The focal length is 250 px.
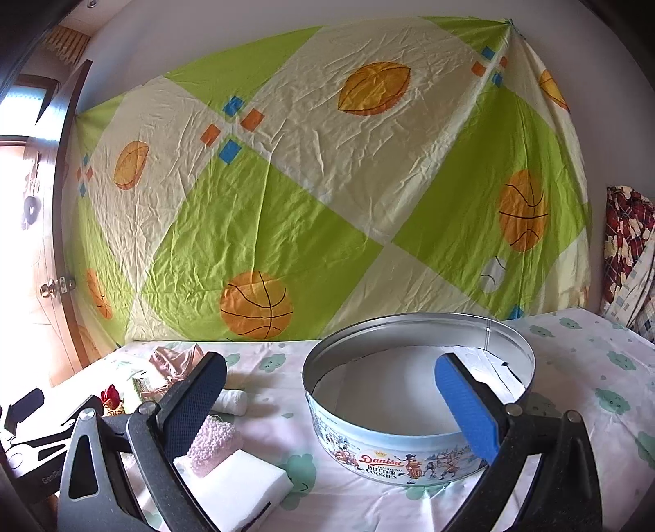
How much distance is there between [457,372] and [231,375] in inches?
14.90

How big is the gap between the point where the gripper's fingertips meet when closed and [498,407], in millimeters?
87

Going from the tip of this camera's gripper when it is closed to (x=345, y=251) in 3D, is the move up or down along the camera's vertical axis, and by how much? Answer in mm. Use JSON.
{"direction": "up", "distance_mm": 87}

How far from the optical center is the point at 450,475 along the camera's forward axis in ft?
0.46

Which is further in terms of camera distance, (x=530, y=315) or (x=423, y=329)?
(x=530, y=315)

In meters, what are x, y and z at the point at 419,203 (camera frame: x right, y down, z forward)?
(0.151, -0.133, 0.392)

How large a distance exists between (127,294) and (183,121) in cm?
44.0

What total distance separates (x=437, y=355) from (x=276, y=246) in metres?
0.32

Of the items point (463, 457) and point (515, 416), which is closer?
point (515, 416)

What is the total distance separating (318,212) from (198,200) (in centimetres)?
23.5

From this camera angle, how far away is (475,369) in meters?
0.29

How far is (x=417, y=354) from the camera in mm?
368

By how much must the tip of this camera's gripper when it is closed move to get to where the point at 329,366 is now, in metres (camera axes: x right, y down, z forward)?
(-0.002, 0.082, 0.211)

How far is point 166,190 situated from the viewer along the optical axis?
0.41 meters

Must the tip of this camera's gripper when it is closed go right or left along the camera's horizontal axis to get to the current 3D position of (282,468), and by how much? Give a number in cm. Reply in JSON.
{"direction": "left", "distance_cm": 4.7}

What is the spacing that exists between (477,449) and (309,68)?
1.796 ft

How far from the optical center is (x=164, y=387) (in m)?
0.25

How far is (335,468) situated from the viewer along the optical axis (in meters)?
0.18

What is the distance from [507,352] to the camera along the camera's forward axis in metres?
0.27

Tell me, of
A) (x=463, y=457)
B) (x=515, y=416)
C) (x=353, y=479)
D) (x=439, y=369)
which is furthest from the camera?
(x=353, y=479)

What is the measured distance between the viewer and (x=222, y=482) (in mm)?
141

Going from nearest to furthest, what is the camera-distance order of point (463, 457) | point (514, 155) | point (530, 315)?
point (463, 457), point (514, 155), point (530, 315)

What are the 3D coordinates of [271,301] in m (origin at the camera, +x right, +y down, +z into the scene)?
(-0.108, 0.036, 0.453)

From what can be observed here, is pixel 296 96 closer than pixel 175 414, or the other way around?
pixel 175 414

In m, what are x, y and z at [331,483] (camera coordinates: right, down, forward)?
(0.001, 0.175, 0.167)

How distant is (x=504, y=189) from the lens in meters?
0.38

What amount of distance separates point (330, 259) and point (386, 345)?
0.17 m
